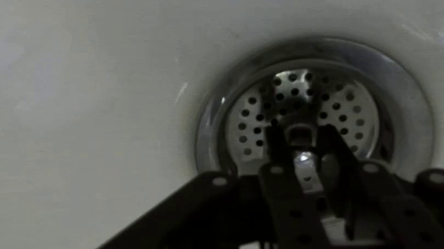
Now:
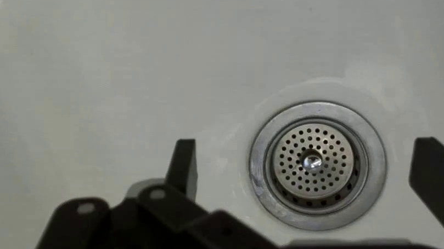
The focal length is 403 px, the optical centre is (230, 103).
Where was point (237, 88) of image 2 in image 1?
[150, 34]
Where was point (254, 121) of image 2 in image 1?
[192, 91]
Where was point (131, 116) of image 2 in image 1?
out of view
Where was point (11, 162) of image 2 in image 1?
out of view
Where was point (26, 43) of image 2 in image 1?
out of view
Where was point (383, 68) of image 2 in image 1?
out of view
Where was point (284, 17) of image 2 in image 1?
out of view
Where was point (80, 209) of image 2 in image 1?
on the gripper
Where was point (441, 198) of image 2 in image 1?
on the gripper
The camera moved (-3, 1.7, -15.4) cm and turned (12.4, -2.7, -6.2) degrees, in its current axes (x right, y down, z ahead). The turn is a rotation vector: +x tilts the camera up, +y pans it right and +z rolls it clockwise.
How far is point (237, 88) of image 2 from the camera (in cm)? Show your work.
Same point in image 1: (150, 34)
Lens distortion: small
Corrected for the turn = (150, 34) rotated by (-12.4, 2.7, 6.2) degrees = (174, 115)
Disparity in x = 174 − 237 = -63 px
Pixels from centre = 174 − 230 = -56 px
Depth = (focal length × move right − pixels from centre × move ahead) ÷ disparity = (403 × (-3) − (-56) × (-15.4)) ÷ (-63) = (-1209 − 862.4) ÷ (-63) = -2071.4 ÷ (-63) = 32.9 cm
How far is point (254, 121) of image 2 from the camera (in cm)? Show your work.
Same point in image 1: (192, 91)
Lens distortion: small
Corrected for the turn = (192, 91) rotated by (-12.4, 2.7, 6.2) degrees = (207, 176)
Disparity in y = 176 − 121 = 55 px
Pixels from centre = 176 − 103 = 73 px
Depth = (focal length × move down − pixels from centre × move ahead) ÷ disparity = (403 × 1.7 − 73 × (-15.4)) ÷ 55 = (685.1 − (-1124.2)) ÷ 55 = 1809.3 ÷ 55 = 32.9 cm
